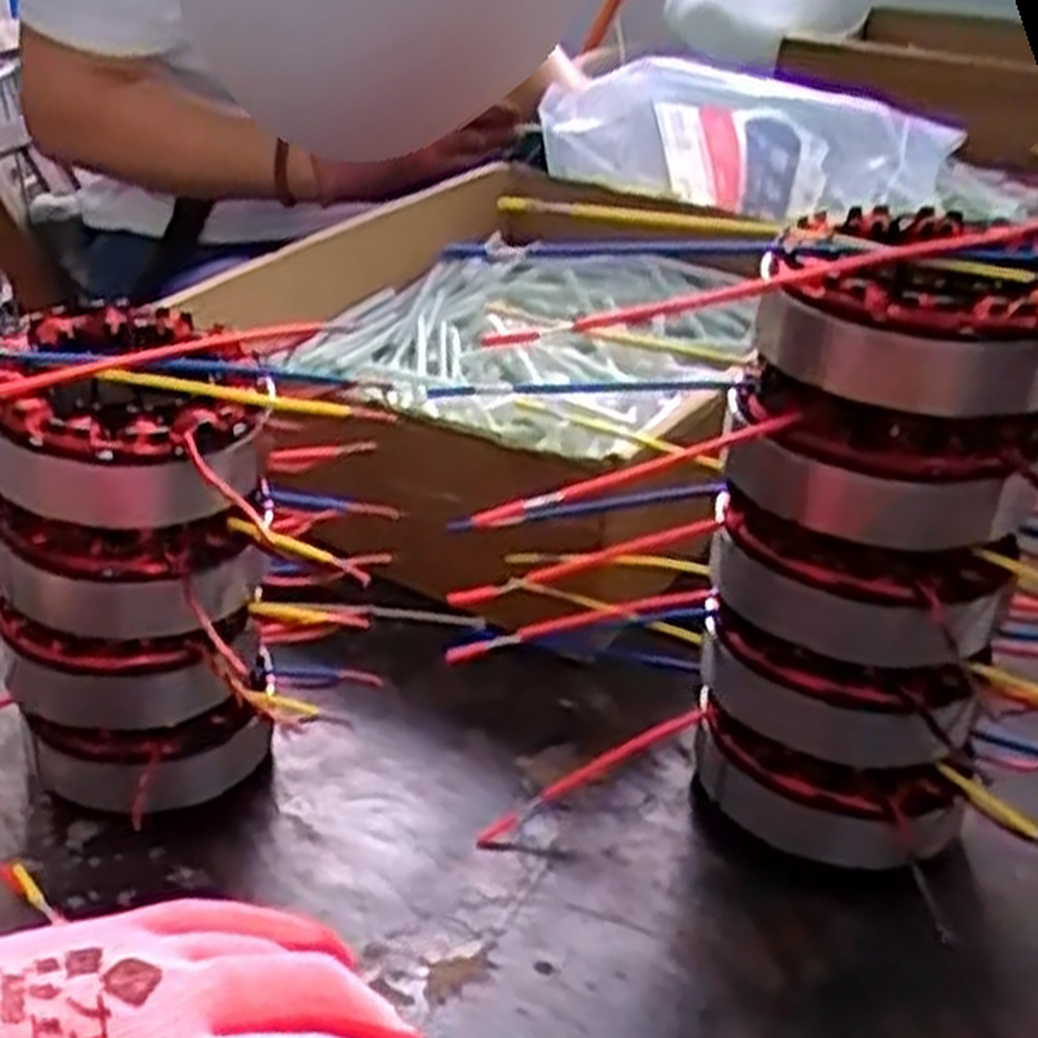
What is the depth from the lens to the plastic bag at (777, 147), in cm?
73.5
